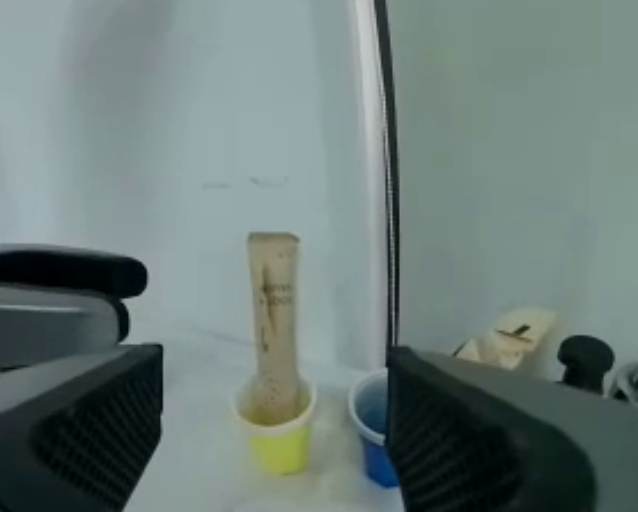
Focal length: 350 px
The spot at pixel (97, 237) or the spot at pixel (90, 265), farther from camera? The spot at pixel (97, 237).
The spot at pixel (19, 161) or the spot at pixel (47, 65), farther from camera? The spot at pixel (19, 161).
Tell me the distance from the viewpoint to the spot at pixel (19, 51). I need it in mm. The spot at pixel (19, 51) sits about 459 millimetres away.
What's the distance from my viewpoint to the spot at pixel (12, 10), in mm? Roughly 433 millimetres.
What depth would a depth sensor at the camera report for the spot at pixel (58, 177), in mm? The camera is 510 millimetres from the spot at pixel (58, 177).
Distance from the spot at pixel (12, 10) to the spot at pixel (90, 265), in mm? That's roughly 741 millimetres.
